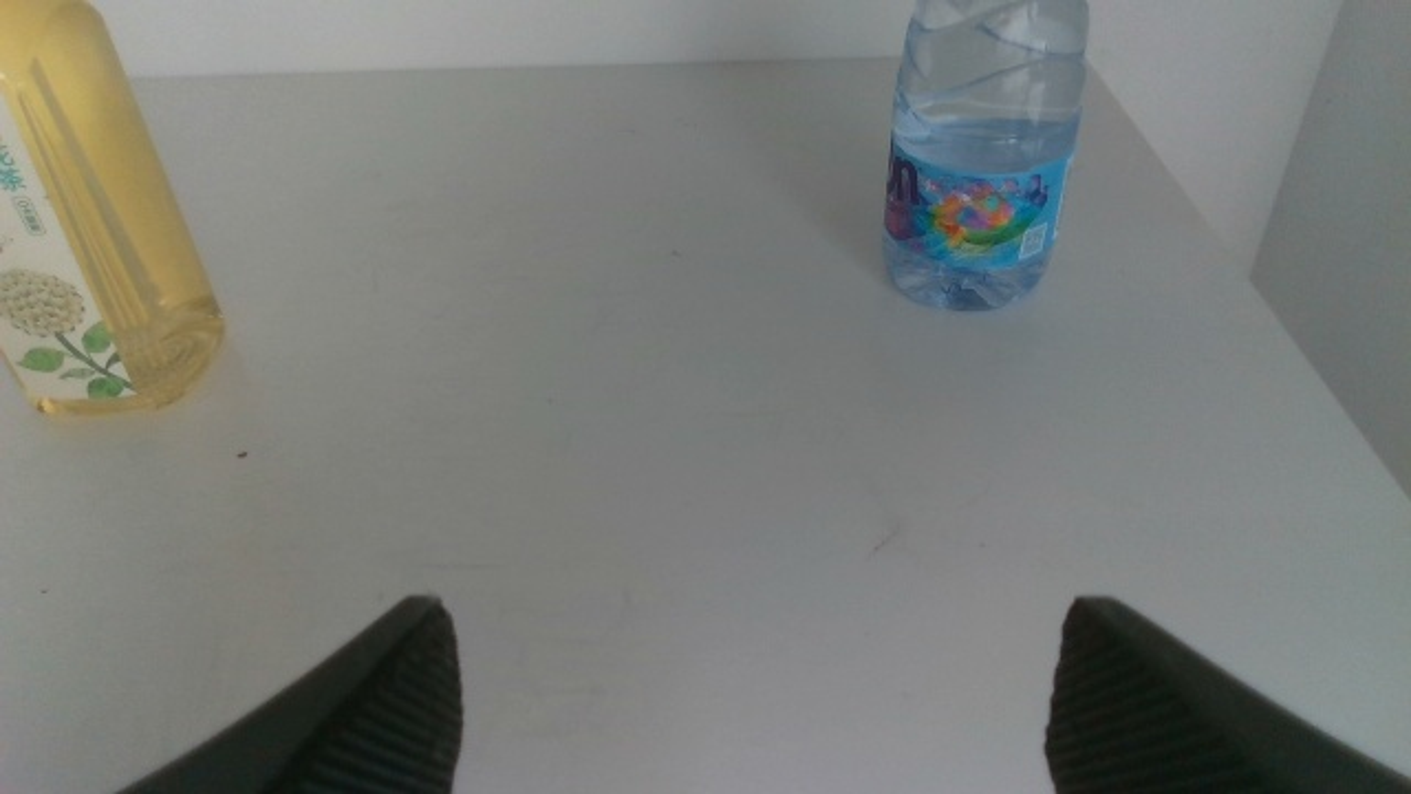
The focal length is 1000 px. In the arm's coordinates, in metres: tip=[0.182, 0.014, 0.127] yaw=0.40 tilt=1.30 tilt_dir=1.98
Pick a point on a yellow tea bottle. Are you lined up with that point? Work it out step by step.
Yellow tea bottle: at (111, 312)
Where the gripper would land if it went straight down: below the picture
Offset right in the picture: about -0.209 m
Offset up in the picture: about 0.208 m
Picture right, in the arm's axes = (cos(yaw), sin(yaw)) = (cos(0.40), sin(0.40)) = (0.921, 0.389)
Picture up, in the arm's axes = (-sin(yaw), cos(yaw)) = (-0.389, 0.921)
Move = offset right * picture right + offset up * picture up = -0.209 * (0.921, 0.389) + 0.208 * (-0.389, 0.921) = (-0.273, 0.110) m
Goal = tip + move = (0.182, 0.014) + (-0.273, 0.110) = (-0.091, 0.124) m
Distance to move = sqrt((-0.273)^2 + 0.110^2) = 0.294 m
Lined up (within 0.02 m)? 0.294 >= 0.02, so no
